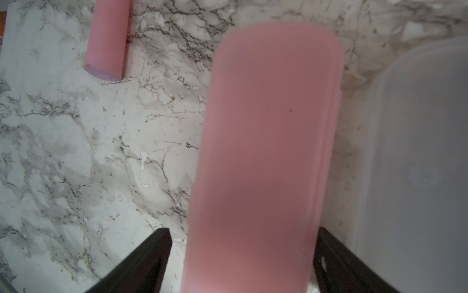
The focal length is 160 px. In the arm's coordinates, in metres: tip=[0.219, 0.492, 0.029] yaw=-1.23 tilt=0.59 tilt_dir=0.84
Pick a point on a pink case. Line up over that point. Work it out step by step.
Pink case: pixel (109, 26)
Going straight down, the gripper lands at: (239, 233)
Offset right in the image ≈ -0.108 m
Offset up in the image ≈ 0.141 m
Image right, in the arm's axes = (cos(yaw), sin(yaw)) = (cos(-1.23), sin(-1.23)) = (0.334, -0.942)
Image up, in the arm's axes = (-sin(yaw), cos(yaw)) = (0.942, 0.334)
Move = offset right × image right + offset up × image up = -0.108 × (0.334, -0.942) + 0.141 × (0.942, 0.334) = (0.097, 0.149) m
New position = tip + move = (0.219, 0.492) + (0.097, 0.149) = (0.316, 0.641) m
Length of the move = √(0.097² + 0.149²) = 0.178 m
Lined up before the move (within 0.02 m)? 0.178 ≥ 0.02, so no
